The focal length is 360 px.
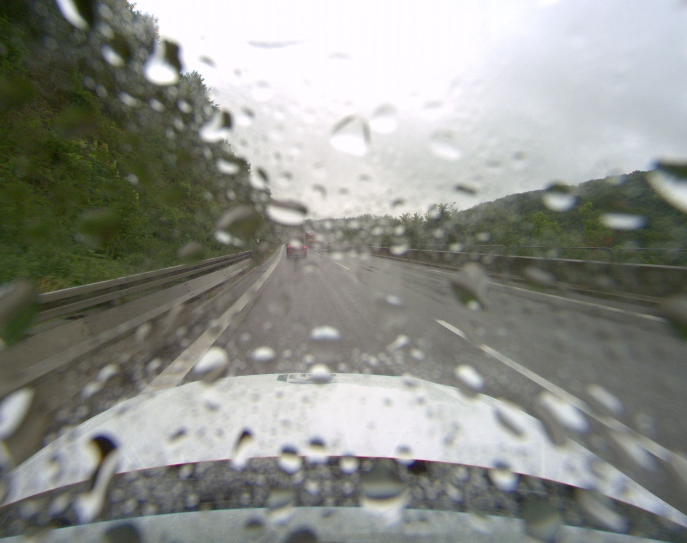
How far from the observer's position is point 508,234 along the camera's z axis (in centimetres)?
2789

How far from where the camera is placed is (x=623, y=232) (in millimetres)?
25959

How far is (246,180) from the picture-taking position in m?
67.0

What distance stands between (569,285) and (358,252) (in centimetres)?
3206

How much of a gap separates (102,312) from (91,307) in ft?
1.17

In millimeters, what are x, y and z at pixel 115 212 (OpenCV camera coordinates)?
(-7081, -1793, 10254)

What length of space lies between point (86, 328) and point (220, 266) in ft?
27.3

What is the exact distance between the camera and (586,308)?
8.39 m

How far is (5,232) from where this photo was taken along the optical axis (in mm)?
6629

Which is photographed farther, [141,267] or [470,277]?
[470,277]

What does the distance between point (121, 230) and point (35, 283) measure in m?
5.33

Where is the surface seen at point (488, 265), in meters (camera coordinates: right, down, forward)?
(6.08, -0.35, 16.52)

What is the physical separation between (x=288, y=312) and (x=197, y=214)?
16.5 metres

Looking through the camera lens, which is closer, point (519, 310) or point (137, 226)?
point (519, 310)

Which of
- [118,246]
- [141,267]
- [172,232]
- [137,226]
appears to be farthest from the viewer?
[172,232]

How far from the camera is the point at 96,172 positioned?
39.0ft

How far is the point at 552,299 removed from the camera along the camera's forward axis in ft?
32.2

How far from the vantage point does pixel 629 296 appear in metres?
9.27

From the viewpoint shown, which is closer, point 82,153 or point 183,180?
point 82,153

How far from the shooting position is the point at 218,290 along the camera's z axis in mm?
10403

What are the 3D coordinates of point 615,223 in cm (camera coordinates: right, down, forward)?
(2055, -381, 3023)

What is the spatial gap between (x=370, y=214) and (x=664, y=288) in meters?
56.8

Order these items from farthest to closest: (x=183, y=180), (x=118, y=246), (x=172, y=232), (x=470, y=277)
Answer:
(x=183, y=180)
(x=172, y=232)
(x=470, y=277)
(x=118, y=246)
